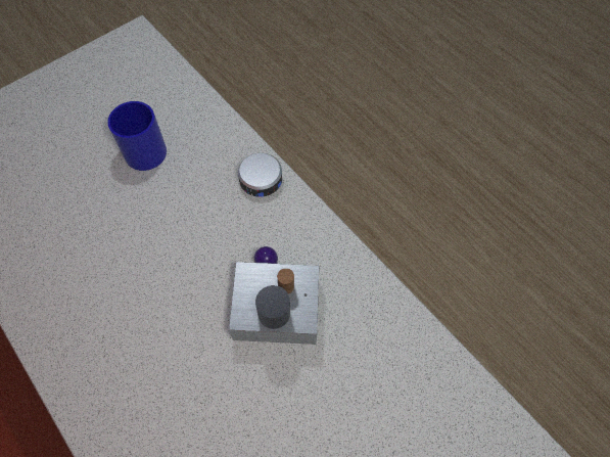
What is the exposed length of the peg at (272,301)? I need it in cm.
5
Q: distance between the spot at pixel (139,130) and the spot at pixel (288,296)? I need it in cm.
50
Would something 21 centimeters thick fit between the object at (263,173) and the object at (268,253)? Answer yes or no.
no
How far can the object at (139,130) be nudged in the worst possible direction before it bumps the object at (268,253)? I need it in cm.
29
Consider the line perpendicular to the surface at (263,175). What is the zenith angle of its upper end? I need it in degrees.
0
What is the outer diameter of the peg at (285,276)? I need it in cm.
3
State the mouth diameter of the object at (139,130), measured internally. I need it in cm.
8
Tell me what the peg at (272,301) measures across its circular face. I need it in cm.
5
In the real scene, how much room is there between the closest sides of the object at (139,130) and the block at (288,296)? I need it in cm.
30
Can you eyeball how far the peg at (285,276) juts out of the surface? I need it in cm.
4
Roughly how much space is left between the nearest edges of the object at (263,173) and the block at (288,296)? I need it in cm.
16
